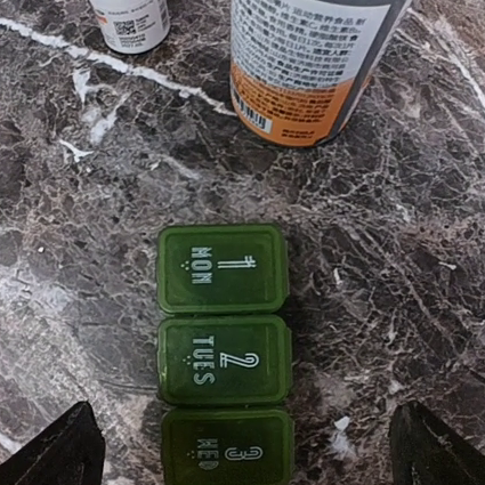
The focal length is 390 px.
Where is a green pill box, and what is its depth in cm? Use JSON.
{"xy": [227, 268], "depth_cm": 12.1}
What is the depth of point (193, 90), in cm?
16.4
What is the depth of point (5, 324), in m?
0.136
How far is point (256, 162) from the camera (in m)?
0.156
